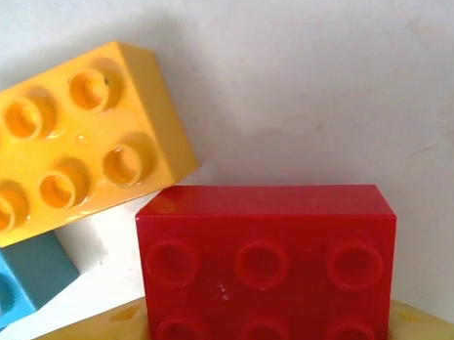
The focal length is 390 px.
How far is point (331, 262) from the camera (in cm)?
6.9
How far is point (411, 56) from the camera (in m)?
0.088
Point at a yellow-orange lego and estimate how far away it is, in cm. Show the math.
Pixel: (85, 138)
Opposite edges: (39, 75), (95, 212)
Span in pixels = √((95 - 39)² + (212 - 75)²) = 148 px
Actual span ≈ 3.1 cm
Distance = focal length · actual span / span in pixels = 390 · 3.1 / 148 = 8.2 cm
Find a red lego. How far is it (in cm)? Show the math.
Pixel: (263, 275)
Opposite edges: (144, 275), (391, 275)
Span in pixels = 391 - 144 = 247 px
Actual span ≈ 4.7 cm
Distance = focal length · actual span / span in pixels = 390 · 4.7 / 247 = 7.4 cm
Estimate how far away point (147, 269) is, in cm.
7.3
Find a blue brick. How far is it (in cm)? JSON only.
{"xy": [1, 284], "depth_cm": 9.1}
